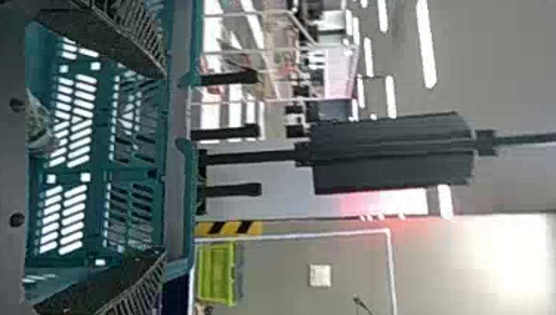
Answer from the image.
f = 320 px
In this image, the depth of point (478,250) is roughly 1.86 metres.
The Euclidean distance from point (484,73) to point (243,244) measures 2.64 metres.
Taking depth into account, point (478,250) and point (76,58) are 2.16 metres apart.
Of point (243,244) and point (45,70), the one in front from the camera's view is point (45,70).
The distance between the lens and point (484,73) is 2.86 metres.
The real-world distance between point (280,76) and point (42,53) is approximately 1.87 metres.
From the lens, point (76,58) is about 0.52 metres away.
From the look of it, point (42,53) is 0.51 metres from the camera.
